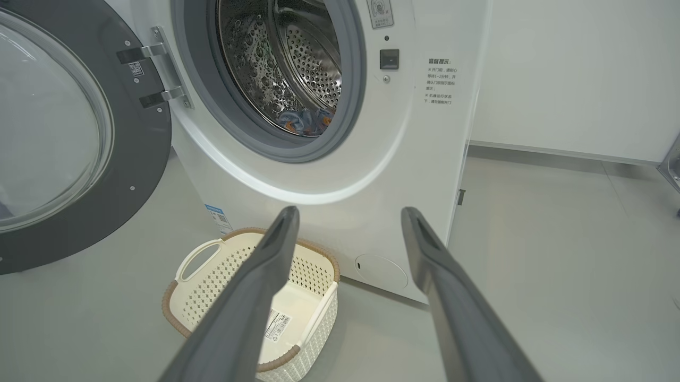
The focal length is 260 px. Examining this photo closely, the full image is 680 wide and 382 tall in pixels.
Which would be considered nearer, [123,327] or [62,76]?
[62,76]

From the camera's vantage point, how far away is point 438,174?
12.68 inches

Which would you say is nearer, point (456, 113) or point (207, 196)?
point (456, 113)

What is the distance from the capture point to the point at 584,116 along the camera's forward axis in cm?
75.9

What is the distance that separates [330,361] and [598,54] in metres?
1.00

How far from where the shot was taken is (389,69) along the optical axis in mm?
294

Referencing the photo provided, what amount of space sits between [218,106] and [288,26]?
1.168ft

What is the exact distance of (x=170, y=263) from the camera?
0.69 meters

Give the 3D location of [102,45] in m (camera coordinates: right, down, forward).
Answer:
(-0.335, -0.239, 0.358)

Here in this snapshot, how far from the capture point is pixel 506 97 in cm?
81.8

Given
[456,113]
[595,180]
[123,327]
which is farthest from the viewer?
[595,180]

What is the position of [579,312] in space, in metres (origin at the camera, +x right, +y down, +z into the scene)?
(0.425, 0.176, 0.454)

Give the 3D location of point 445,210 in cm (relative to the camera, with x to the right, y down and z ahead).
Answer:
(14.0, -0.3, 34.8)

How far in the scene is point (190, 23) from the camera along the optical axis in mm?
395

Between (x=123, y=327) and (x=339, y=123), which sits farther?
(x=123, y=327)

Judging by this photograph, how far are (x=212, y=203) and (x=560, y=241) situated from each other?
0.81m

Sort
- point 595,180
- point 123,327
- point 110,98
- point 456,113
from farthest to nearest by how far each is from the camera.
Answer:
point 595,180, point 123,327, point 110,98, point 456,113

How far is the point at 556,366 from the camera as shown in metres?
0.39

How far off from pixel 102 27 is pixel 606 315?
917 mm

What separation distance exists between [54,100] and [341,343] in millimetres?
565

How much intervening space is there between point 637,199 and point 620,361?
53.7 centimetres

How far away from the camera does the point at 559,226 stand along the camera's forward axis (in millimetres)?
632

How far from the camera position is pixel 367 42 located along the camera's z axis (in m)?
0.29
